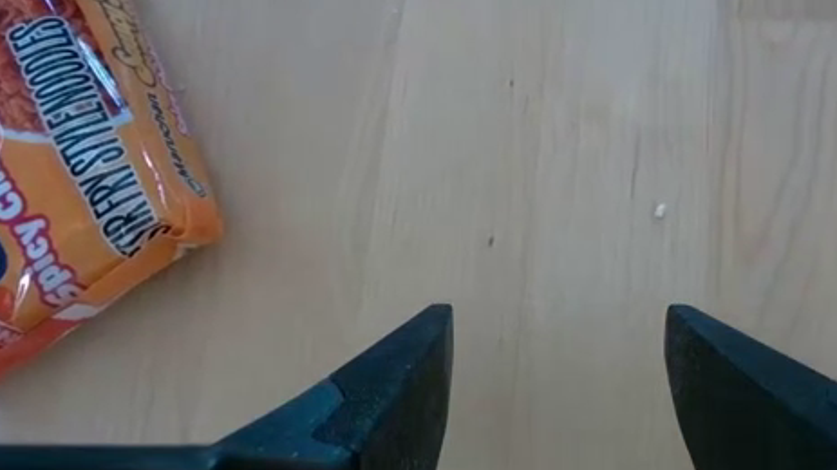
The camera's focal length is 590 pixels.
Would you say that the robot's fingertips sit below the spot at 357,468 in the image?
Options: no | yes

no

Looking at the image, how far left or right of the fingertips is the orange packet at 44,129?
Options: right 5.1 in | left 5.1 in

left 5.1 in

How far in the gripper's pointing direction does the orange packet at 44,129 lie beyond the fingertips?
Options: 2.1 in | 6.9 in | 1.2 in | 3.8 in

2.1 in

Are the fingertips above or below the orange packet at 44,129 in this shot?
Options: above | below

below

